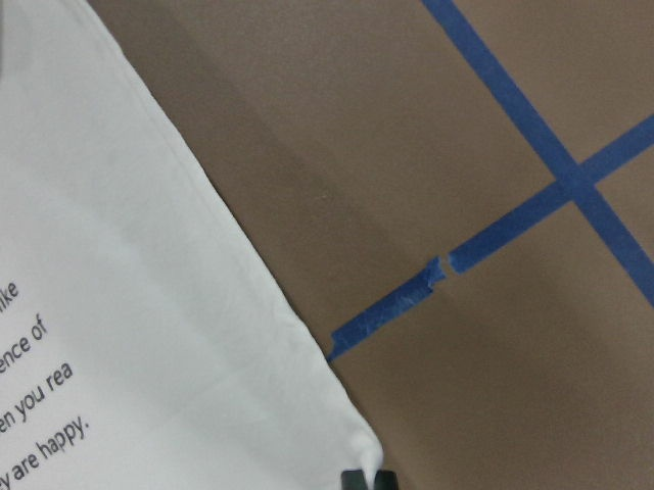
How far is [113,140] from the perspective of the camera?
219mm

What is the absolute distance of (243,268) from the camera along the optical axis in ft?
0.679

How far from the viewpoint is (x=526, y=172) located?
194mm

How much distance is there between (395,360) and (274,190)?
3.58 inches

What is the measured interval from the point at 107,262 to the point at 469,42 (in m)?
0.187

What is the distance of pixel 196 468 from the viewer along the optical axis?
8.15 inches

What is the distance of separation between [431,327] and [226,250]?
94 millimetres

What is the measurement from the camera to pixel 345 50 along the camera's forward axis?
20.7 centimetres

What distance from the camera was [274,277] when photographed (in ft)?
0.685

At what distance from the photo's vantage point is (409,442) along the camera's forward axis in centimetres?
19.8

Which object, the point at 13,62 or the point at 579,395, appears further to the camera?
the point at 13,62

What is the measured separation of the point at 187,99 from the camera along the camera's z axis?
0.715 ft

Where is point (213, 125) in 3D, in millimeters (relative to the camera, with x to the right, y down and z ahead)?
(-53, -54, 216)

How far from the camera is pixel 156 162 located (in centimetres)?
21.5

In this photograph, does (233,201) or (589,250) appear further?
(233,201)

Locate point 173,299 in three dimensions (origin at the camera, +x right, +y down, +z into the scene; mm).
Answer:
(-69, 25, 211)

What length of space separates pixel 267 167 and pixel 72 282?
106mm

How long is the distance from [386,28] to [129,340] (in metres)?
0.180

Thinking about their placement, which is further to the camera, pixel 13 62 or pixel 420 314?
pixel 13 62

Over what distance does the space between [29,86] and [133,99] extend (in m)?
0.056

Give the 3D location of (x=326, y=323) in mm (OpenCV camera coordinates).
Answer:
(-1, 35, 205)
